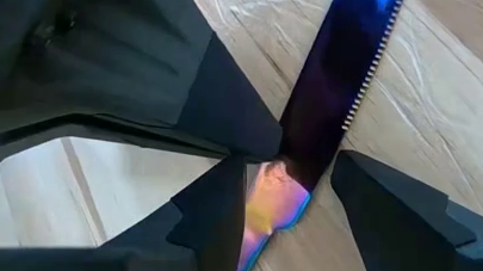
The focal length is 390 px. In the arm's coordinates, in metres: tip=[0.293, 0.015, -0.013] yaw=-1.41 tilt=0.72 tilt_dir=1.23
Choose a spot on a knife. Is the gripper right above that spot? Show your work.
Knife: pixel (354, 44)
Going straight down, the gripper lands at: (310, 167)
Gap right in the picture ≈ 0.012 m
Gap up in the picture ≈ 0.036 m
Picture right, in the arm's axes = (cos(yaw), sin(yaw)) = (cos(-1.41), sin(-1.41)) = (0.160, -0.987)
Picture up, in the arm's axes = (-sin(yaw), cos(yaw)) = (0.987, 0.160)
Move = gap right × picture right + gap up × picture up = 0.012 × (0.160, -0.987) + 0.036 × (0.987, 0.160) = (0.037, -0.006) m
Target = tip + move = (0.293, 0.015) + (0.037, -0.006) = (0.330, 0.009) m
Length of the move = √(0.037² + (-0.006)²) = 0.037 m
Lined up (within 0.02 m)? 0.037 ≥ 0.02, so no
